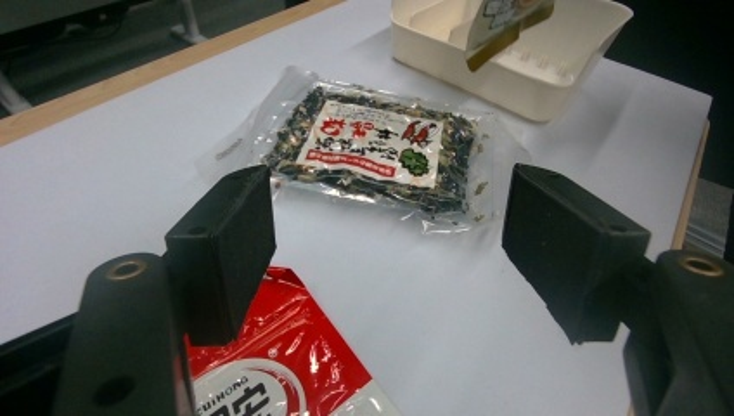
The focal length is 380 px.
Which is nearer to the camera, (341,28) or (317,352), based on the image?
(317,352)

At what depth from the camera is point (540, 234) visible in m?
0.091

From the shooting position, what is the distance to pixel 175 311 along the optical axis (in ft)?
0.215

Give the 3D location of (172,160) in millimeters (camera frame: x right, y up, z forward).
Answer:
(-173, 43, 333)

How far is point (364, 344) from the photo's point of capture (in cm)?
23.8

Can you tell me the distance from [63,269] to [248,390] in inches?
6.35

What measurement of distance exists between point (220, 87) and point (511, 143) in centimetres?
31.2

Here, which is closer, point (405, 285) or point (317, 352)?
point (317, 352)

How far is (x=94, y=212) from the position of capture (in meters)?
0.291

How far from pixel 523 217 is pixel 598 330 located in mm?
31

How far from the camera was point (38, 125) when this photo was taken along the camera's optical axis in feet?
1.222

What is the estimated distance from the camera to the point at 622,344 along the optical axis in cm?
25.1

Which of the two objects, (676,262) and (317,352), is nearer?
(676,262)

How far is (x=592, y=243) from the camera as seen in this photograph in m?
0.075

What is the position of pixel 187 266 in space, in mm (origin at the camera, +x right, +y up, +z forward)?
(-35, -11, 73)

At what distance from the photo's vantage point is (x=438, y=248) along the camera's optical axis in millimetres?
290

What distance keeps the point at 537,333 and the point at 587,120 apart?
0.283 metres

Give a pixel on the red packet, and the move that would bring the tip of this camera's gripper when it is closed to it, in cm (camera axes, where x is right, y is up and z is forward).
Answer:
(286, 364), offset (-5.2, -9.7, 11.4)
